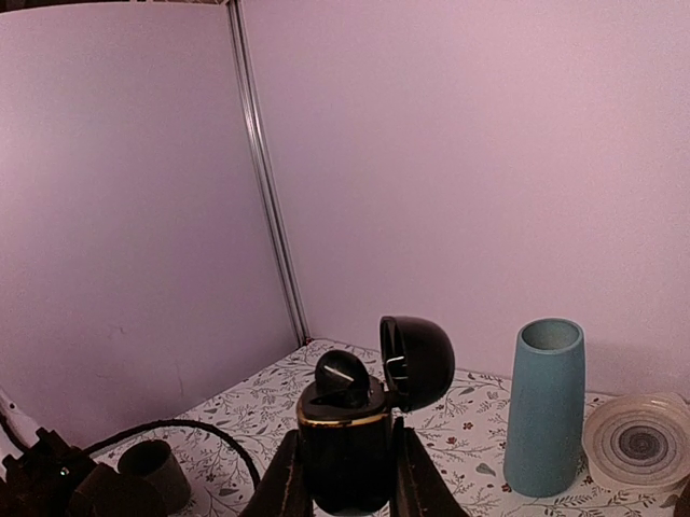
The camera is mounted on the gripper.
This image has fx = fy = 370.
Please determine how far apart the ringed coaster near (638, 436) and point (431, 354) are.
=> 51.9cm
what's the gap in depth from point (431, 354) to point (110, 432)
=> 54.0cm
Report the depth value at the glossy black charging case near (345, 447).
=> 7.2cm
What distance separates the ringed coaster near (638, 436) from the camera?
=> 34.9cm
What's the camera depth reading for point (635, 142)?
=> 36.0cm
Camera-to-point (576, 381) range?
=> 29.7cm
How far is the glossy black charging case near (345, 447) located from point (576, 391)?
=> 33.5cm
